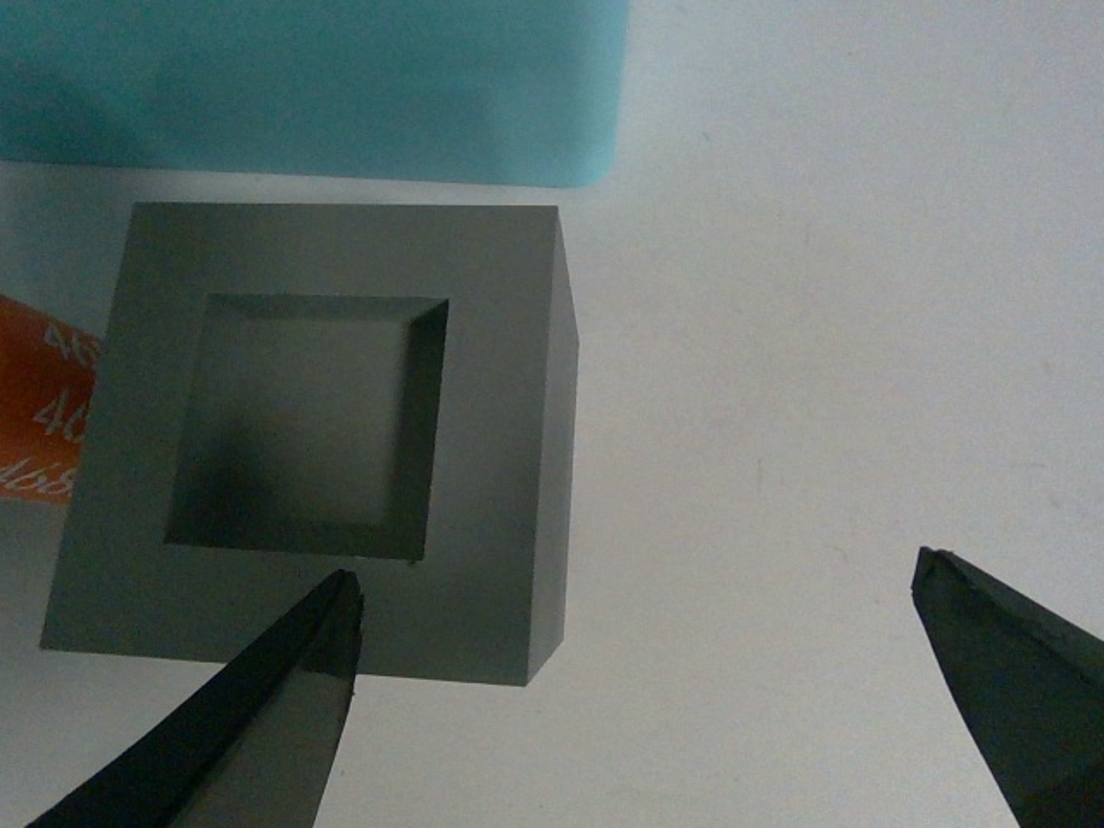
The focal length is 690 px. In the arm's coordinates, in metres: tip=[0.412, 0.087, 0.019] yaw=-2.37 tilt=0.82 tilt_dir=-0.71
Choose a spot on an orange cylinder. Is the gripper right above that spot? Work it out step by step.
Orange cylinder: pixel (47, 357)
Where the gripper would land: (611, 600)
Gap right in the picture ~ -0.124 m
Gap up in the picture ~ 0.048 m
Picture right, in the arm's axes = (cos(yaw), sin(yaw)) = (cos(-2.37), sin(-2.37)) = (-0.717, -0.697)
Picture up, in the arm's axes = (-sin(yaw), cos(yaw)) = (0.697, -0.717)
Move = gap right * picture right + gap up * picture up = -0.124 * (-0.717, -0.697) + 0.048 * (0.697, -0.717) = (0.122, 0.052) m
Goal = tip + move = (0.412, 0.087) + (0.122, 0.052) = (0.534, 0.139) m
Distance to move = sqrt(0.122**2 + 0.052**2) = 0.133 m
Lined up (within 0.02 m)? 0.133 >= 0.02, so no
